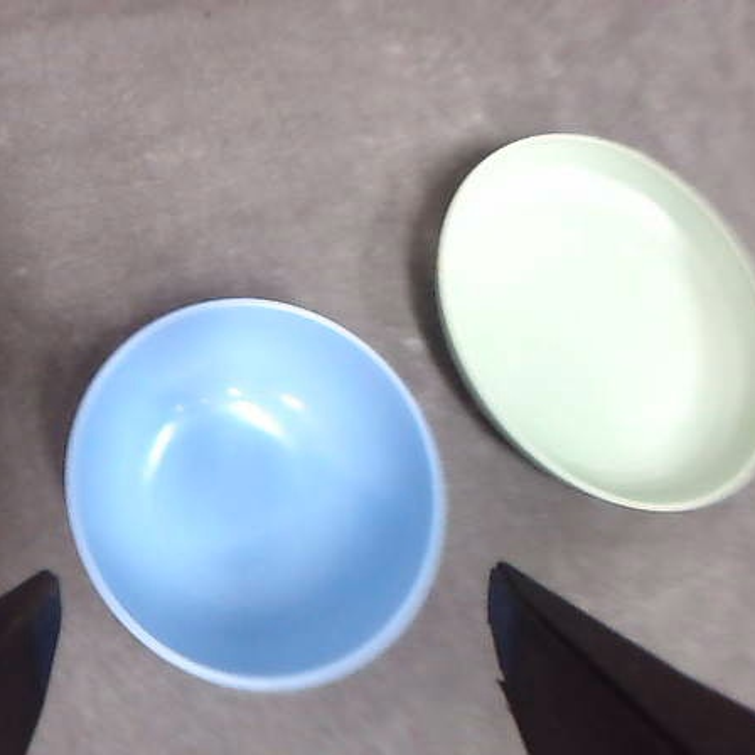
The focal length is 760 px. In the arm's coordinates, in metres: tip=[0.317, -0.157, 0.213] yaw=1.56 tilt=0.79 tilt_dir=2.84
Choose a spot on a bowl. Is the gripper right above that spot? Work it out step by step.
Bowl: at (253, 492)
Spot straight below the gripper: (168, 655)
Offset right in the picture ≈ 0.038 m
Offset up in the picture ≈ 0.067 m
Picture right, in the arm's axes = (cos(yaw), sin(yaw)) = (cos(1.56), sin(1.56)) = (0.011, 1.000)
Picture up, in the arm's axes = (-sin(yaw), cos(yaw)) = (-1.000, 0.011)
Move = offset right × picture right + offset up × picture up = 0.038 × (0.011, 1.000) + 0.067 × (-1.000, 0.011) = (-0.067, 0.039) m
New position = tip + move = (0.317, -0.157) + (-0.067, 0.039) = (0.250, -0.118) m
Length of the move = √((-0.067)² + 0.039²) = 0.078 m
Lined up (within 0.02 m)? 0.078 ≥ 0.02, so no
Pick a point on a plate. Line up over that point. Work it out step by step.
Plate: at (610, 322)
Spot straight below the gripper: (168, 655)
Offset right in the picture ≈ 0.234 m
Offset up in the picture ≈ 0.176 m
Picture right, in the arm's axes = (cos(yaw), sin(yaw)) = (cos(1.56), sin(1.56)) = (0.011, 1.000)
Picture up, in the arm's axes = (-sin(yaw), cos(yaw)) = (-1.000, 0.011)
Move = offset right × picture right + offset up × picture up = 0.234 × (0.011, 1.000) + 0.176 × (-1.000, 0.011) = (-0.173, 0.236) m
New position = tip + move = (0.317, -0.157) + (-0.173, 0.236) = (0.144, 0.079) m
Length of the move = √((-0.173)² + 0.236²) = 0.293 m
Lined up before moving (within 0.02 m)? 0.293 ≥ 0.02, so no
